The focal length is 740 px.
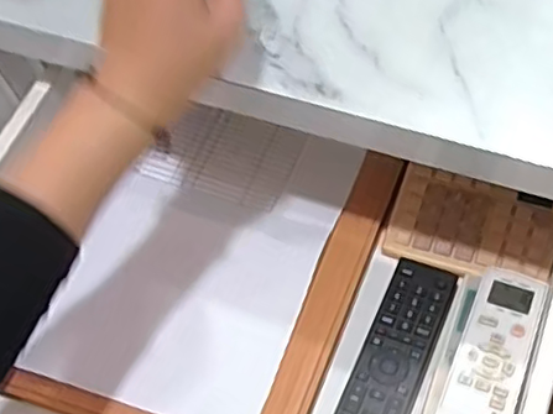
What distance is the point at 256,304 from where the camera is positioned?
1.757 feet

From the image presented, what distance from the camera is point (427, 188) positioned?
22.48 inches

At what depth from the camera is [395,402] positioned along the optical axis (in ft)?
1.60

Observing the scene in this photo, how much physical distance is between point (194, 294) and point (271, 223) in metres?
0.08

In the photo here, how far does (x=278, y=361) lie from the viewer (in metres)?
0.52

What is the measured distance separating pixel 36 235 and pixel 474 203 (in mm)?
311

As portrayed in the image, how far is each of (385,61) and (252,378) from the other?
0.761 feet

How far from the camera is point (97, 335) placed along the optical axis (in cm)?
53.8

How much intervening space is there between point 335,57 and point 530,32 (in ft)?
0.41

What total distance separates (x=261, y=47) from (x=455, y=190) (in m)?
0.19

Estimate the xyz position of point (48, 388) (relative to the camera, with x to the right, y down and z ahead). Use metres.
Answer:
(-0.154, 0.127, 0.534)

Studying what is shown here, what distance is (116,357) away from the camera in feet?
1.75

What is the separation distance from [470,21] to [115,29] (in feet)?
0.71

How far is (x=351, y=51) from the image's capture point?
1.572 ft

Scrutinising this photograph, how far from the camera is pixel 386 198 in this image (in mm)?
577

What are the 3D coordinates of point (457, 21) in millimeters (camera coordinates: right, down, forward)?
(118, -120, 477)

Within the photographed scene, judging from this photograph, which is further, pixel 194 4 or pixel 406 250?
pixel 406 250

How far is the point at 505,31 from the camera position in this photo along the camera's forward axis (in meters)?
0.47

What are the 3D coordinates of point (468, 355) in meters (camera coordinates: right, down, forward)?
(0.126, 0.097, 0.464)
